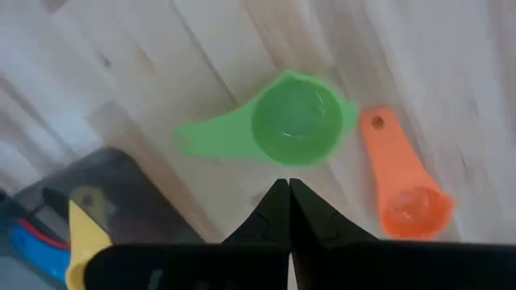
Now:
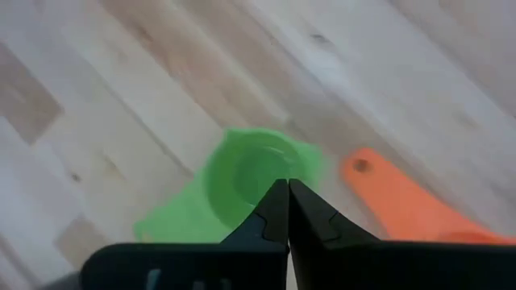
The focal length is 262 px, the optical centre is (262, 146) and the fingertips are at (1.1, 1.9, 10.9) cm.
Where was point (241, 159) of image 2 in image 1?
[287, 97]
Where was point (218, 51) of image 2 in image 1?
out of view
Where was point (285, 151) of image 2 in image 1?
[324, 102]
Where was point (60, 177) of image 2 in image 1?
[88, 58]
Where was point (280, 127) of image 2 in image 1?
[323, 70]
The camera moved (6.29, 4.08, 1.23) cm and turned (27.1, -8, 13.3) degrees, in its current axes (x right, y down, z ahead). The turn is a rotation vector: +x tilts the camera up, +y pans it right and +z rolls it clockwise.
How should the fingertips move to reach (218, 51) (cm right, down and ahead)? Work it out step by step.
Same point in image 1: out of view, so can't triangulate
Estimated depth ≈ 20.9 cm
Right of the camera = (x - centre x) × depth / focal length = (218 - 262) × 20.9 / 262 = -3.5 cm
Down from the camera = (y - centre y) × depth / focal length = (51 - 146) × 20.9 / 262 = -7.6 cm
Offset = (right, down, depth) - fingertips = (-3.5, -7.6, 20.9) - (1.1, 1.9, 10.9) = (-4.6, -9.5, 10.0) cm
Would the fingertips close on that exact spot? no
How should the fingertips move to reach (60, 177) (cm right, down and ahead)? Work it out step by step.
Same point in image 1: (88, 58)
Lens distortion: small
Without the rotation = (88, 58) rotated by (-27.1, 8, -13.3) degrees = (138, 221)
Shift in x = 138 - 60 = 78 px
Pixels from centre = 138 - 262 = -124 px
Depth = (focal length × move right - pixels from centre × move ahead) / shift = (262 × 6.29 - (-124) × 1.23) / 78 = (1647.98 - (-152.52)) / 78 = 1800.5 / 78 = 23.1 cm
Right of the camera ≈ -18.0 cm
Down from the camera ≈ 2.7 cm
Offset = (right, down, depth) - fingertips = (-18.0, 2.7, 23.1) - (1.1, 1.9, 10.9) = (-19.1, 0.8, 12.2) cm
Would the fingertips close on that exact spot? no
